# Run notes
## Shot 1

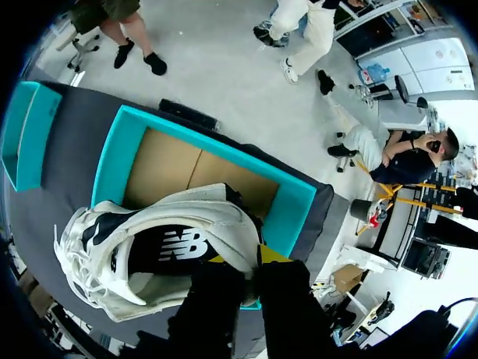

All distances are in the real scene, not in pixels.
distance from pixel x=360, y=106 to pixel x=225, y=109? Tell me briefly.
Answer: roughly 112.1 cm
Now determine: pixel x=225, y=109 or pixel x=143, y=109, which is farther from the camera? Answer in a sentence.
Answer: Pixel x=225, y=109 is deeper.
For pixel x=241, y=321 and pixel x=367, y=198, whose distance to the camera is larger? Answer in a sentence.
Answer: Pixel x=367, y=198 is the farther one.
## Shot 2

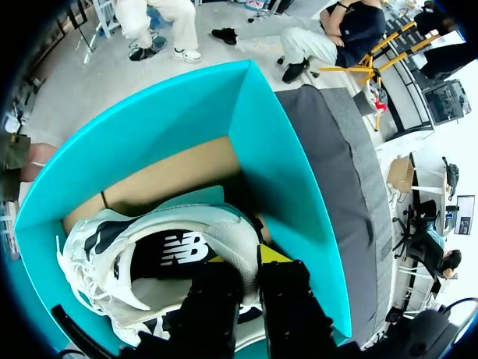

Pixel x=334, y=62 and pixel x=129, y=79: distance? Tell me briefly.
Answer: Looks like 153.9 cm.
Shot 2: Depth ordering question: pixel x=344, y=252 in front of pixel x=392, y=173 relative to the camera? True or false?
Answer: True
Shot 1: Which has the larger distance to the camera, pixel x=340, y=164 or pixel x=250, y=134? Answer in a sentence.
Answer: My answer is pixel x=340, y=164.
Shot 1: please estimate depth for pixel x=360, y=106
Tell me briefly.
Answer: Looks like 100.6 cm.
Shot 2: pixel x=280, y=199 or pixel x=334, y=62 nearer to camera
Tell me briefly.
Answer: Going with pixel x=280, y=199.
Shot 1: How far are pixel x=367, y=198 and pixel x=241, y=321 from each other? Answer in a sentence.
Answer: They're about 202.3 cm apart.
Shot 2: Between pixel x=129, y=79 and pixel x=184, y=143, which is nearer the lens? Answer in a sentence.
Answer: That's pixel x=184, y=143.
